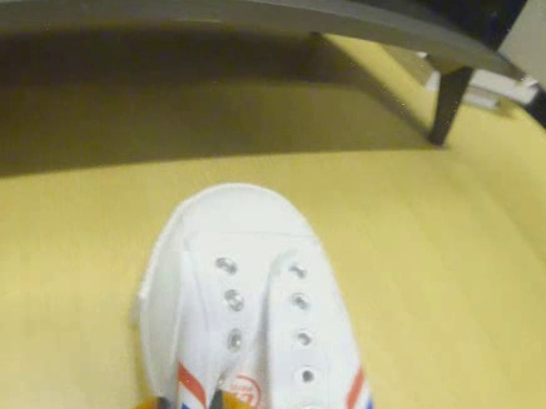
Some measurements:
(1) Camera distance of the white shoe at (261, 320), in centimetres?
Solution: 14.6cm
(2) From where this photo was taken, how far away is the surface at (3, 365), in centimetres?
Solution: 12.9cm
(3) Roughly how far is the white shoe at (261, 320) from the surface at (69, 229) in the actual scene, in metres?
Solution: 0.118m
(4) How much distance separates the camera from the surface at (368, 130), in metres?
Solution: 0.350m
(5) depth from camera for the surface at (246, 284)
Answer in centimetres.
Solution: 15.3cm
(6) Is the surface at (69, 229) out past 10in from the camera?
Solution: no
